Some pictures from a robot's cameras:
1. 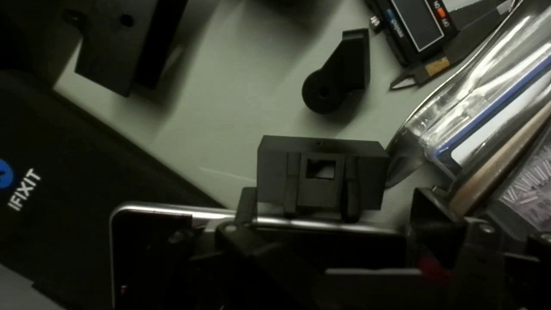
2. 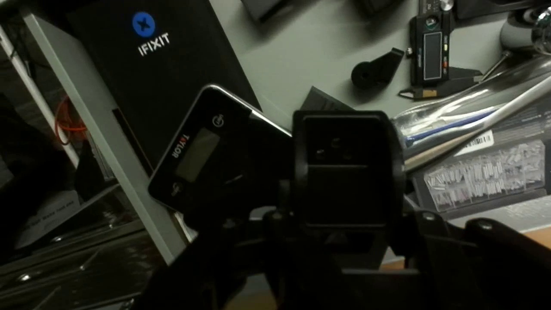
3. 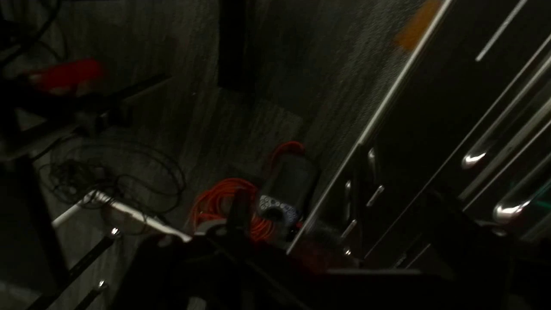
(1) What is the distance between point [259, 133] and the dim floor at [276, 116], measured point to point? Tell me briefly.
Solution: About 3.7 inches apart.
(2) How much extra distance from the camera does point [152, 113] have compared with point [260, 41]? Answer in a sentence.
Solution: It's 7.8 inches deeper.
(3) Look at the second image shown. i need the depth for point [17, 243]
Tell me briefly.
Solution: Approximately 49.2 inches.
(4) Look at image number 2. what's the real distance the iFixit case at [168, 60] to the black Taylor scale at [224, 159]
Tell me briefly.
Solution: Around 4.4 inches, point to point.
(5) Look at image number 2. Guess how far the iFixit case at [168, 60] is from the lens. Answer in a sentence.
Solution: It's roughly 12.2 inches from the lens.
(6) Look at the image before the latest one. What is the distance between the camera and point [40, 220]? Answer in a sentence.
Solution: I'd estimate 52.1 inches.
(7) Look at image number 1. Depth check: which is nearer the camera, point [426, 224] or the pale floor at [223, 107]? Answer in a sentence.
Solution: Point [426, 224] sits closer.
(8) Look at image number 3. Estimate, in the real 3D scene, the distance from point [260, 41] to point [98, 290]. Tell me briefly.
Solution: 66.1 inches or so.
